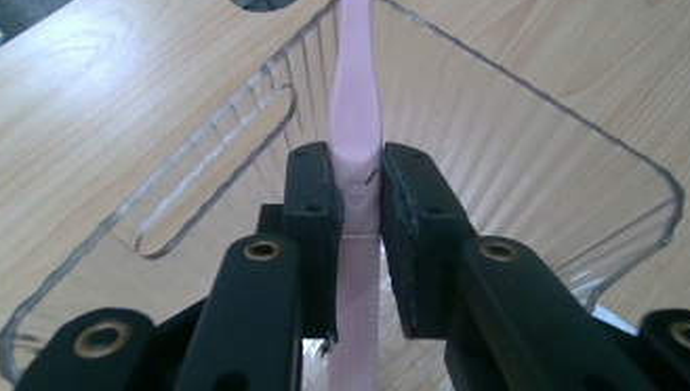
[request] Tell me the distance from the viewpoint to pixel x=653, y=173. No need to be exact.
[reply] 9 in
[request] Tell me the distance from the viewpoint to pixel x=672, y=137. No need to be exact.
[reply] 9 in
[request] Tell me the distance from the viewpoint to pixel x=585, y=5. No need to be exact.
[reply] 11 in
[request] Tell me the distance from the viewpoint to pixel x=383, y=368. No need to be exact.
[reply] 7 in
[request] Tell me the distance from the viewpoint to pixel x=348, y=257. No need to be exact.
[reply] 4 in
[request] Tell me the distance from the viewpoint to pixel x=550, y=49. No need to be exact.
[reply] 10 in
